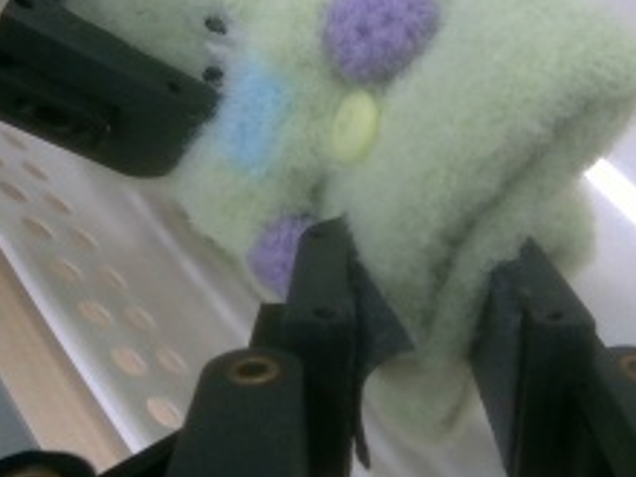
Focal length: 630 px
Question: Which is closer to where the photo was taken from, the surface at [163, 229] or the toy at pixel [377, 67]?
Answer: the toy at pixel [377, 67]

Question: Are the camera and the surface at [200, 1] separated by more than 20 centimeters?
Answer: no

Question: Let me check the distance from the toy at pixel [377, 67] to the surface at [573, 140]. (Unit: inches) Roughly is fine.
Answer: roughly 1 inch

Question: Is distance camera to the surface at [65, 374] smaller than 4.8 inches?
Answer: no

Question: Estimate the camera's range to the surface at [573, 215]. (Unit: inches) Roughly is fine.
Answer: roughly 4 inches

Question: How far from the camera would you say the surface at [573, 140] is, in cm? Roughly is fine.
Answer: roughly 8 centimeters

